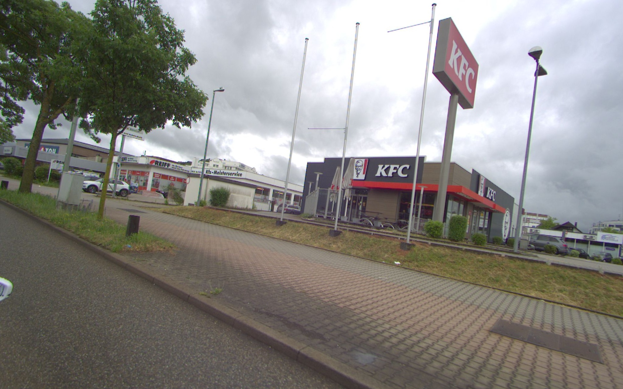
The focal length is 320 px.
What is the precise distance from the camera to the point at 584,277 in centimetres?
814

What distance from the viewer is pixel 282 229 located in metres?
14.0

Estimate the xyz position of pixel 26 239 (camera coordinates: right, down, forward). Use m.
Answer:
(-6.25, 0.75, 7.00)

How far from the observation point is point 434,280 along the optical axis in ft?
26.7

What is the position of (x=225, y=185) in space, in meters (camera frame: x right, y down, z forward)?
(-6.85, -1.36, 25.09)

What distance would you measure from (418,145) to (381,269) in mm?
4714

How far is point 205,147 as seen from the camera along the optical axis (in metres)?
20.3

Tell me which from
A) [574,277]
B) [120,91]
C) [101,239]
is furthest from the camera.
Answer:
[120,91]

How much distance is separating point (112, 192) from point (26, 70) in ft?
52.9

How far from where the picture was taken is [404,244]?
10.8 m

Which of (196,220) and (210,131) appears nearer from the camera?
(196,220)

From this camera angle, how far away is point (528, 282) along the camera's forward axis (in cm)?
831

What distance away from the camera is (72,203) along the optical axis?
1071 cm

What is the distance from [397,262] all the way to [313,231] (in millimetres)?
4123

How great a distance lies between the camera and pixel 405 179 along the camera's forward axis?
25260 millimetres

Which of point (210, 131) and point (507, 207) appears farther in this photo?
point (507, 207)

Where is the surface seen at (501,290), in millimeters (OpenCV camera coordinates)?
(4637, 2076, 7877)

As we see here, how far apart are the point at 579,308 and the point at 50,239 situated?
465 inches

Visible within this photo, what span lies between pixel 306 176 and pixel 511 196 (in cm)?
2403

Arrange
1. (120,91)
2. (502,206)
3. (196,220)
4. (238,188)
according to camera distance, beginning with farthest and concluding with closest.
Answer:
(502,206) > (238,188) > (196,220) > (120,91)

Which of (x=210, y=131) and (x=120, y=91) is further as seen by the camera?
(x=210, y=131)

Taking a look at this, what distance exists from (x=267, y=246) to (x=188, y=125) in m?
4.68

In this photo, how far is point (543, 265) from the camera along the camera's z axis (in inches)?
350
